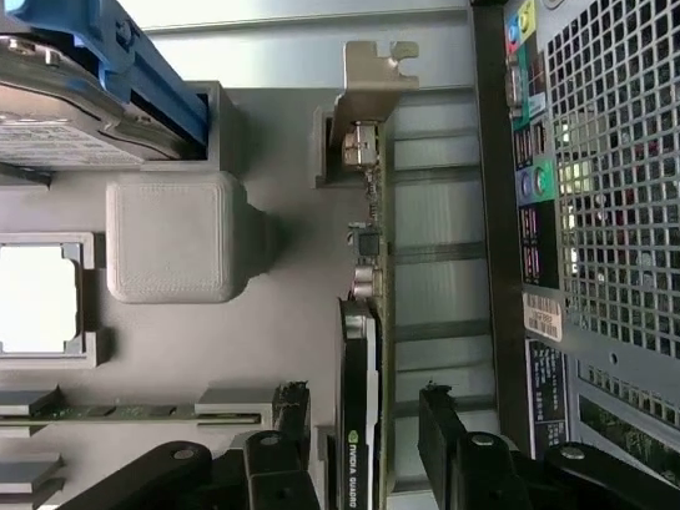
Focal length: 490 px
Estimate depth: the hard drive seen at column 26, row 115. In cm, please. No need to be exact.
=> 13
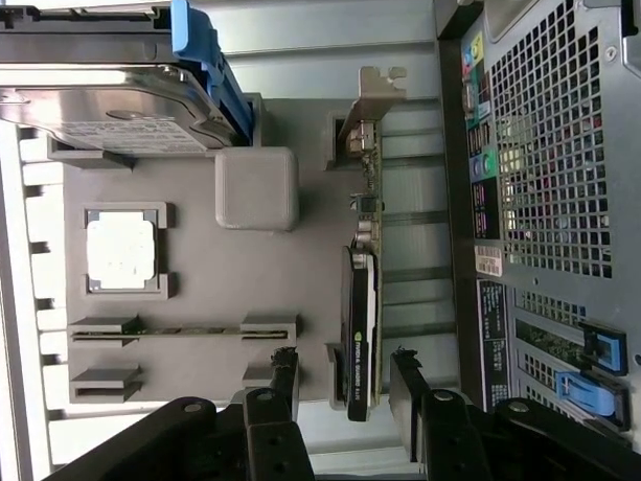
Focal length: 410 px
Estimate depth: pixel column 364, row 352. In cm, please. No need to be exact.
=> 21
